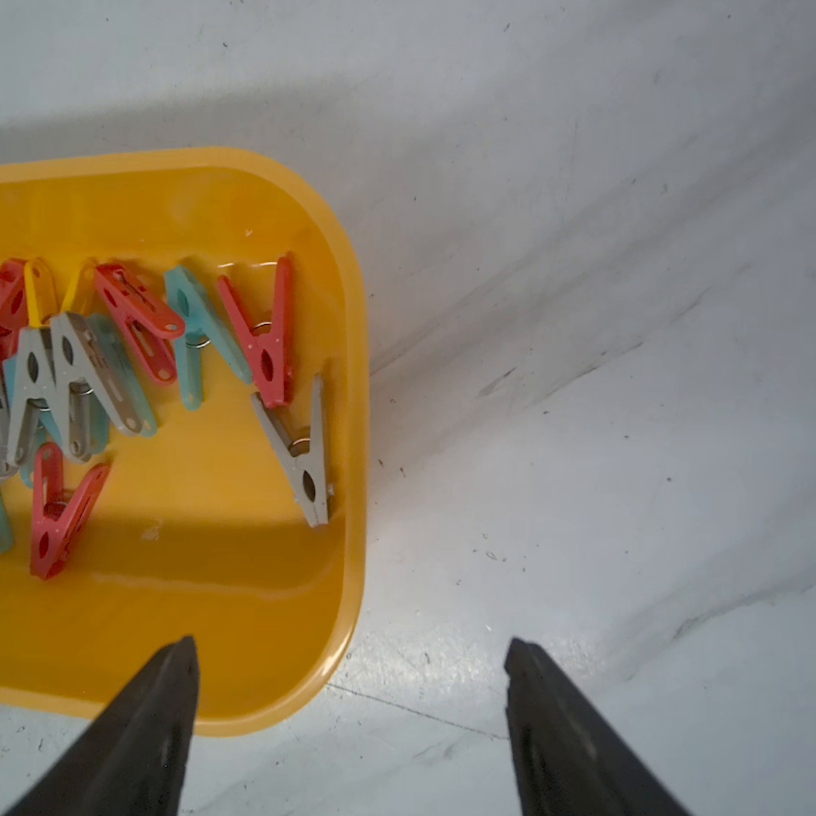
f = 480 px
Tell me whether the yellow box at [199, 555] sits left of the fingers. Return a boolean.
true
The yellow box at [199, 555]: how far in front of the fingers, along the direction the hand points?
9.8 centimetres forward.
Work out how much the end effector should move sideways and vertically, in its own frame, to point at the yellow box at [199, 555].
7.0 centimetres left and 6.6 centimetres down.
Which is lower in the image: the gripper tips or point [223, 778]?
Point [223, 778].
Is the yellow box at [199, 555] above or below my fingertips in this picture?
Above.
